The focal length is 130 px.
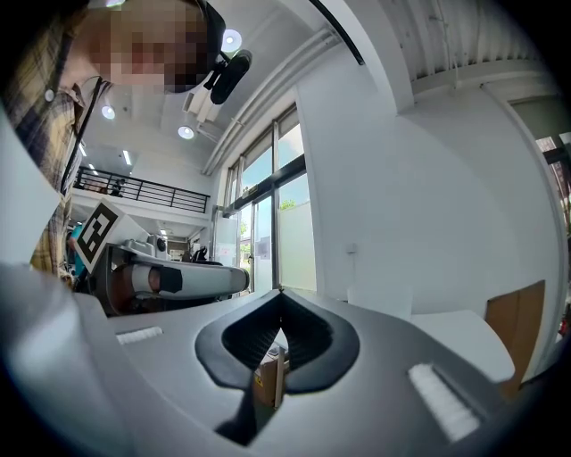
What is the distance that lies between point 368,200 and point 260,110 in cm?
357.4

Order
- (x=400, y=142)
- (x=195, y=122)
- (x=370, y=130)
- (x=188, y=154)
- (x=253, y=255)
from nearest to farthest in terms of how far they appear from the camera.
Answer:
(x=400, y=142) → (x=370, y=130) → (x=253, y=255) → (x=195, y=122) → (x=188, y=154)

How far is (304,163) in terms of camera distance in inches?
78.62

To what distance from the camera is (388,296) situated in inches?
32.79

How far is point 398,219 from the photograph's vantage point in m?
0.876

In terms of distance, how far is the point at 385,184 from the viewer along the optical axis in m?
0.968

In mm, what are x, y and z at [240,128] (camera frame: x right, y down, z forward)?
(-1295, -2886, 3396)

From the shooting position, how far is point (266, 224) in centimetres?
265.0

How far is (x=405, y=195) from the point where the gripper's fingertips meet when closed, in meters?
1.255

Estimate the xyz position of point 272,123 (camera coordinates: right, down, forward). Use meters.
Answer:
(-0.298, -2.613, 2.982)

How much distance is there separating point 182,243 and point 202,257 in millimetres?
5369

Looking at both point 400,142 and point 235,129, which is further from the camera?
point 235,129

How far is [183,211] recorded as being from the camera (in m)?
4.410

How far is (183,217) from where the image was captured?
4467mm

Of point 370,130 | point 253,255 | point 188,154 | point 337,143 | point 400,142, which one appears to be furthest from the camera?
point 188,154

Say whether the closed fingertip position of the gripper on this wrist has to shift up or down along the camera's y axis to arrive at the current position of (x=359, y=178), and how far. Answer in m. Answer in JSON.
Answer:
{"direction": "up", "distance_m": 0.492}

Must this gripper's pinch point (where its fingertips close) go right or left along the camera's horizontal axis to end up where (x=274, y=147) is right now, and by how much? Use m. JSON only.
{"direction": "left", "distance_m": 0.206}

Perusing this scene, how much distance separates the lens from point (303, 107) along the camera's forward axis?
1814mm

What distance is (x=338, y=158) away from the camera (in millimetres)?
1328

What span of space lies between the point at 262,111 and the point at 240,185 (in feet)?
7.057

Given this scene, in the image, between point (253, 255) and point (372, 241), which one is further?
point (253, 255)

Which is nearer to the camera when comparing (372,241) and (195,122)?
(372,241)

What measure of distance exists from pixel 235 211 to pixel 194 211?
7.963 feet

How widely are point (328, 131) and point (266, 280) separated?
2.583m

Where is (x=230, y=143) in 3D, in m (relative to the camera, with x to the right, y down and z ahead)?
(-1.799, -2.764, 3.963)

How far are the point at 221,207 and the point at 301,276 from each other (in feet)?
8.634

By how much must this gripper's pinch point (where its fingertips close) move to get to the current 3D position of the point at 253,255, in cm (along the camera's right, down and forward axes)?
(-63.8, 59.0, 268.5)
